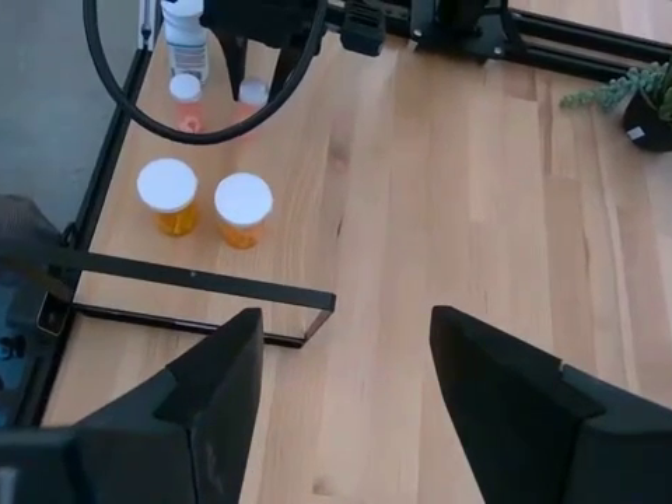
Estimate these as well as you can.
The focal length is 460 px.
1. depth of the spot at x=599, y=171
22.9 inches.
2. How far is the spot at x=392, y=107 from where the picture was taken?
21.8 inches.
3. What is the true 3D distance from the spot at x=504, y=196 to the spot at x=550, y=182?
2.7 inches.
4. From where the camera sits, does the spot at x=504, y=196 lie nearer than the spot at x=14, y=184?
Yep.
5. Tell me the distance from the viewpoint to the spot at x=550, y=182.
22.1 inches.
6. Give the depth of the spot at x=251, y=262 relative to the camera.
15.9 inches.
